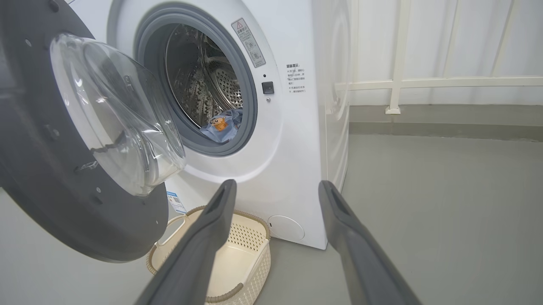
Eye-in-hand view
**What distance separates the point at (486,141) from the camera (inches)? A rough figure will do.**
36 inches

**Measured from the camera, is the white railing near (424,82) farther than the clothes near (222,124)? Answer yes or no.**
yes

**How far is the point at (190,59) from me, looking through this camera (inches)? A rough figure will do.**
28 inches

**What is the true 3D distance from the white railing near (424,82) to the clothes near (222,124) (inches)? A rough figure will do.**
42 inches

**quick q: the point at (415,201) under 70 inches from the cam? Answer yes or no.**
yes

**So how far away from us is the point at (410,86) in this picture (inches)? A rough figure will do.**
43 inches

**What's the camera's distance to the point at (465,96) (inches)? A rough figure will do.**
42 inches

